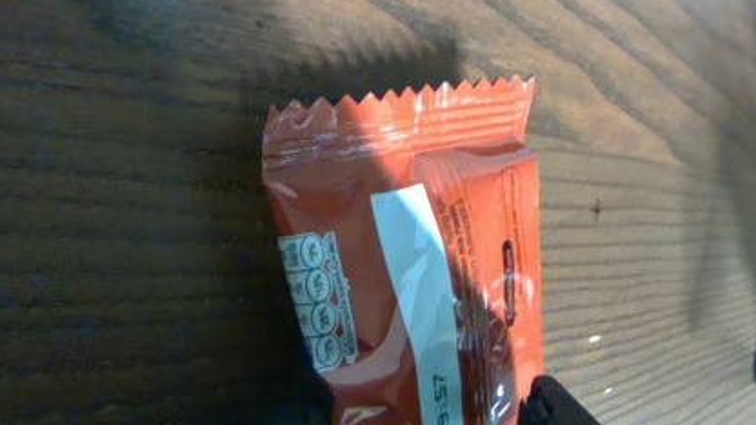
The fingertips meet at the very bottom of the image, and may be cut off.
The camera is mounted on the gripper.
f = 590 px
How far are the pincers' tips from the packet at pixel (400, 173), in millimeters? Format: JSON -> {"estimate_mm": 38}
